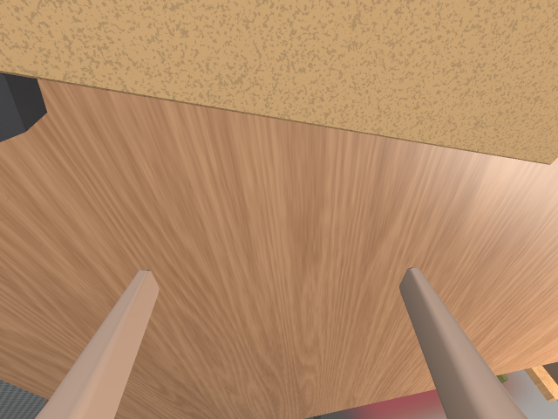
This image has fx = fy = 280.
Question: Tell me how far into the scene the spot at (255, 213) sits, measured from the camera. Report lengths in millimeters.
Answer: I'd say 162 millimeters.

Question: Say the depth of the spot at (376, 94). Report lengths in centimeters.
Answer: I'd say 8 centimeters.

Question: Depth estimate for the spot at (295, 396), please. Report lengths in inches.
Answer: I'd estimate 17 inches.

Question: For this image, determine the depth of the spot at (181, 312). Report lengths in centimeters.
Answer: Approximately 22 centimeters.

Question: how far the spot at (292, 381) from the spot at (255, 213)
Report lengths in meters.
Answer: Close to 0.32 meters.

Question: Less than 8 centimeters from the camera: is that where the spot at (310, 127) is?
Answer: no

